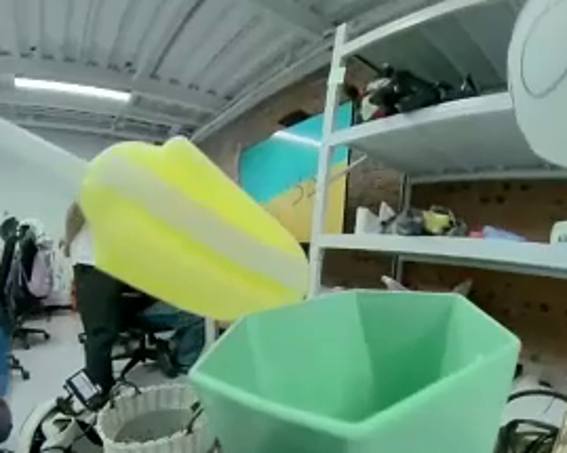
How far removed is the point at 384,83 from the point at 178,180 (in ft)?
4.299

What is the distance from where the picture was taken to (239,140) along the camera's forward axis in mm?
3944

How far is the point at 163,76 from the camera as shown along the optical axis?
13.339ft

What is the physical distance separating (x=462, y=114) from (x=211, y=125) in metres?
3.924

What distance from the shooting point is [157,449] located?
79.2 cm

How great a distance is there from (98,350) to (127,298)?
23.81 inches

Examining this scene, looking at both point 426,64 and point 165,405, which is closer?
point 165,405

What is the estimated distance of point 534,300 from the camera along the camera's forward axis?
3.564 feet

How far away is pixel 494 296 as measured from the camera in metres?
1.245

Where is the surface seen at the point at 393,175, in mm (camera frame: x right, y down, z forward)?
(648, -331, 1932)

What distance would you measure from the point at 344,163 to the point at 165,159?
1476 mm

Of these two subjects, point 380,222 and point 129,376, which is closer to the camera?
point 380,222

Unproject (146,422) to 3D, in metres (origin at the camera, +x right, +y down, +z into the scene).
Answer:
(-0.581, 0.709, 1.097)

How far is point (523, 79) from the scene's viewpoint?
0.147 m

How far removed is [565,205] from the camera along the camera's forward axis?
106.3cm

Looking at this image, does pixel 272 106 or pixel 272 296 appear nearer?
pixel 272 296

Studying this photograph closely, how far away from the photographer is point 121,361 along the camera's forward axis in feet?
8.347
